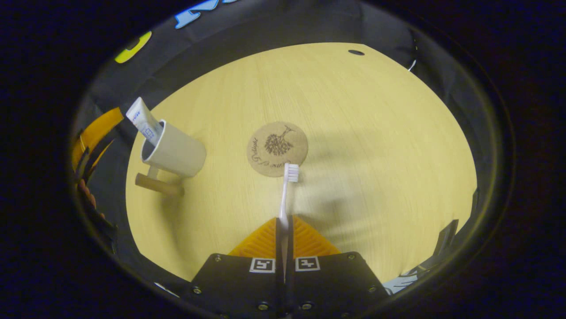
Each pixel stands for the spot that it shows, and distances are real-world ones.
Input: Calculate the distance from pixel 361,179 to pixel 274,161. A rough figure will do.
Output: Best guess: 0.12 meters.
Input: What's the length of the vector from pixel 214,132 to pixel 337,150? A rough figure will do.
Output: The distance is about 0.23 meters.
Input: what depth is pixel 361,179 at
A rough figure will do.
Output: The depth is 0.17 meters.
